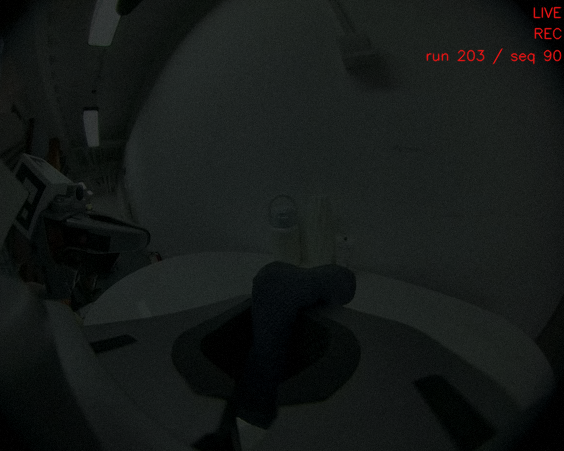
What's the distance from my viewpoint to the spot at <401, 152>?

270mm from the camera.

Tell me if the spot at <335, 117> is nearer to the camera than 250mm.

no

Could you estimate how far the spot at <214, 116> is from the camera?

Roughly 501mm.

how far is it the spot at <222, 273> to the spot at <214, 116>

About 629mm.

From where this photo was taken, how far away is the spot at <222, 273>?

I'd say 438mm.

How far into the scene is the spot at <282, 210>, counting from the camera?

The spot at <282, 210> sits about 395mm away.

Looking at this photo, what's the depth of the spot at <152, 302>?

Close to 296mm.

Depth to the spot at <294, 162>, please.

I'd say 407mm.

